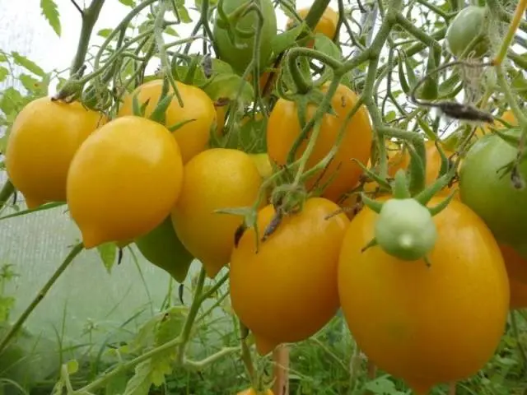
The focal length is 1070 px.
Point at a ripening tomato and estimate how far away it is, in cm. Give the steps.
Location: (289, 275)
Edges: (258, 350), (320, 197)
Size in the image = sqrt((320 - 258)^2 + (350 - 197)^2) = 165 px
Actual size: about 6.5 cm
Depth = focal length * actual size / size in the image = 1070 * 6.5 / 165 = 42.2 cm
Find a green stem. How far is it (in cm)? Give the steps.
Location: (191, 317)
Edges: (178, 364), (204, 269)
Size in the image = sqrt((204 - 178)^2 + (364 - 269)^2) = 98 px
Actual size: about 5.9 cm
Depth = focal length * actual size / size in the image = 1070 * 5.9 / 98 = 64.4 cm
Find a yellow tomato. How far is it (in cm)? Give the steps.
Location: (426, 299)
Edges: (338, 285), (506, 312)
Size in the image = sqrt((506 - 338)^2 + (312 - 285)^2) = 170 px
Actual size: about 6.1 cm
Depth = focal length * actual size / size in the image = 1070 * 6.1 / 170 = 38.4 cm
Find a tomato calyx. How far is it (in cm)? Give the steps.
Location: (407, 219)
Edges: (389, 254), (450, 171)
Size in the image = sqrt((450 - 389)^2 + (254 - 171)^2) = 103 px
Actual size: about 3.5 cm
Depth = focal length * actual size / size in the image = 1070 * 3.5 / 103 = 36.4 cm
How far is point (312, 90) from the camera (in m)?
0.459
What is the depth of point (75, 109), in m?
0.483
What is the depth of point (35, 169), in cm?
47.0
